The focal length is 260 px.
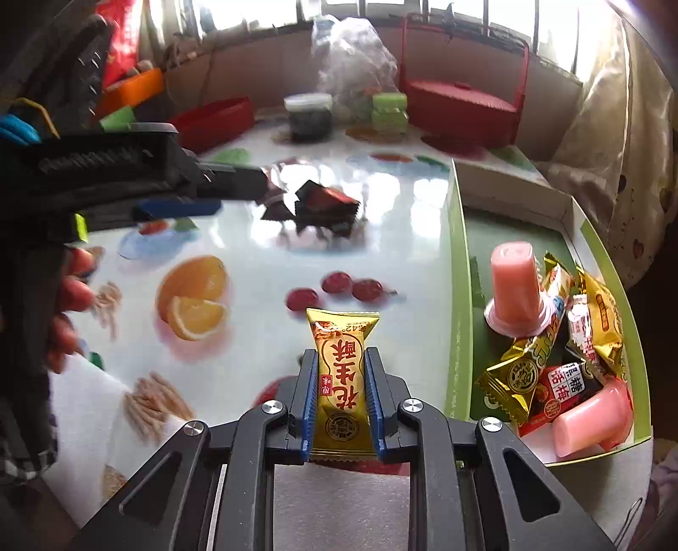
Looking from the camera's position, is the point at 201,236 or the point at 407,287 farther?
the point at 201,236

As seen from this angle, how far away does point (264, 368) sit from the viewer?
0.140m

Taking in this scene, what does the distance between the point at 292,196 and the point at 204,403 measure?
19.5cm

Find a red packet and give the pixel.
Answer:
(564, 390)

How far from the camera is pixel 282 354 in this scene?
5.69 inches

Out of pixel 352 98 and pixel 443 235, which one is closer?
pixel 443 235

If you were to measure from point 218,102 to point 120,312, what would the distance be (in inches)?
20.29

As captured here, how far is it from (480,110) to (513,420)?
15.91 inches

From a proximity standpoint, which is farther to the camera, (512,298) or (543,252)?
(543,252)

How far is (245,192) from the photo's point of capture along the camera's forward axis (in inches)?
4.60

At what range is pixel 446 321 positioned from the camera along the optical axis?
151 millimetres

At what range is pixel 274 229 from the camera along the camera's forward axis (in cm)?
21.0

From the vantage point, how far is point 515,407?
10.0 centimetres

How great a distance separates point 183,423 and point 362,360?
0.110 meters

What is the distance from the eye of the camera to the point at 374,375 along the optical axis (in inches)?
3.73

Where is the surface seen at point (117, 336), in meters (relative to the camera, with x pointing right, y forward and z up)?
(-0.181, 0.154, -0.039)

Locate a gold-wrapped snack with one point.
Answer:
(341, 373)

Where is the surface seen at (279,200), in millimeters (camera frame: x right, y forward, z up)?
(-54, 225, 80)

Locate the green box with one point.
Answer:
(460, 271)

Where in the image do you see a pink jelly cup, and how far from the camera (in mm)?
(515,284), 114 mm

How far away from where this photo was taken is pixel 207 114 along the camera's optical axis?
43.9 centimetres
